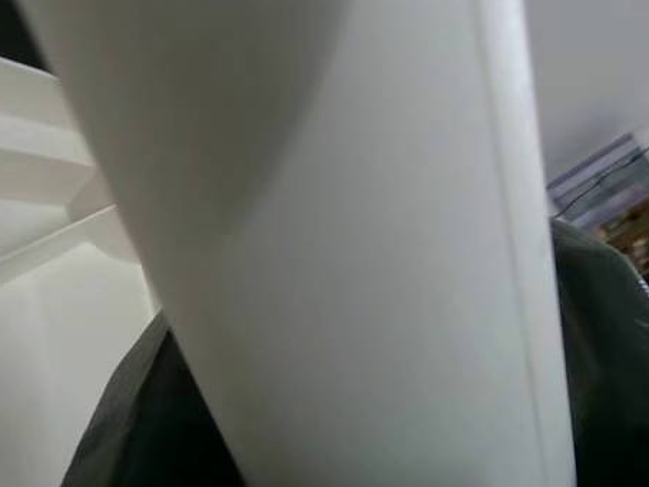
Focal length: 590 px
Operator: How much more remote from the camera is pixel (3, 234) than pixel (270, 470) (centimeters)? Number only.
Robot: 16.2
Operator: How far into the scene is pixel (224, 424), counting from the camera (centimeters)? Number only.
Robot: 6.5
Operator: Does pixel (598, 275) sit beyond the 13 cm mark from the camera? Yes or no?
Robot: No
